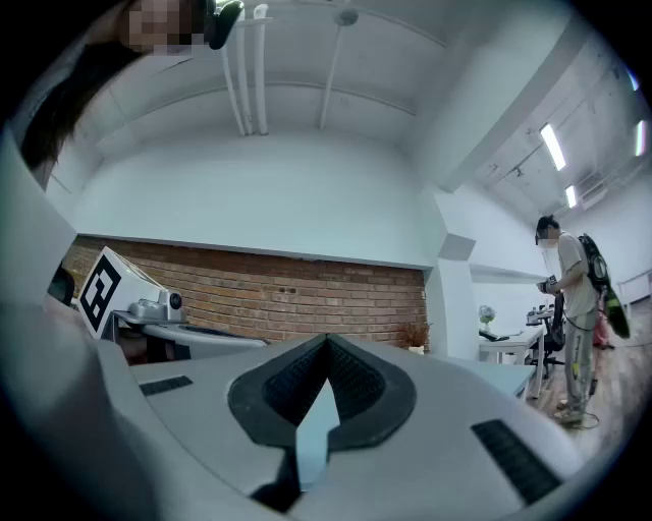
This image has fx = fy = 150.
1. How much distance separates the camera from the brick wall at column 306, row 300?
99.4 centimetres
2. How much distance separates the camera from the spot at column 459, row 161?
89.7 centimetres
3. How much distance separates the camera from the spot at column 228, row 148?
118.9 centimetres
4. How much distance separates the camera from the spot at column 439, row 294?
101.7 centimetres
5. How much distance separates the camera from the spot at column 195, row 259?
92.9 centimetres
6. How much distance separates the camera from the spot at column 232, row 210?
97.2 centimetres
